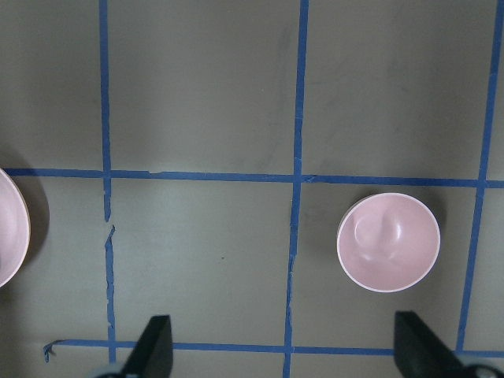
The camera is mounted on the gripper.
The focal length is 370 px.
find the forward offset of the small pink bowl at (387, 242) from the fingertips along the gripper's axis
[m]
0.313m
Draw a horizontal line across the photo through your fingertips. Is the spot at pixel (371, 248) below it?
no
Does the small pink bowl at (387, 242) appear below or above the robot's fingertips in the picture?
above
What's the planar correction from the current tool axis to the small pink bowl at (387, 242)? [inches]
right by 6.3in / down by 1.7in
